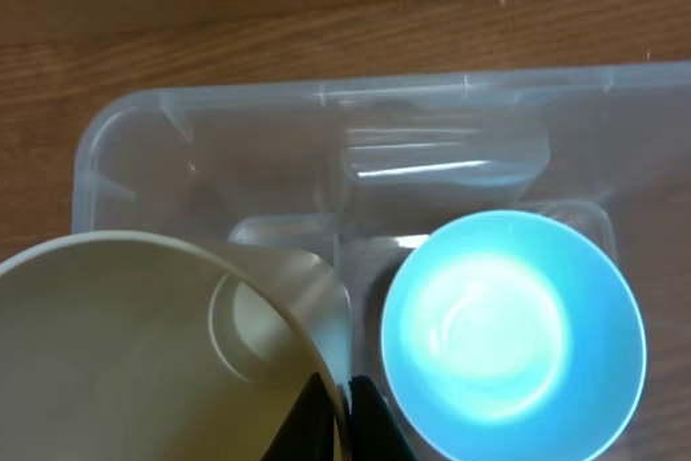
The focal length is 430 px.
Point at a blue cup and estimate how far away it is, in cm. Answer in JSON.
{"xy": [513, 338], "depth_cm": 23.0}
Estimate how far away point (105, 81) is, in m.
0.307
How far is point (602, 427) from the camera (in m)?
0.192
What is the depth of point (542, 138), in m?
0.176
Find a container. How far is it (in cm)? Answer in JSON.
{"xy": [327, 168], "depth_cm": 18.8}
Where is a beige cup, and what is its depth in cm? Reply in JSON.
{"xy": [124, 354], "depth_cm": 12.7}
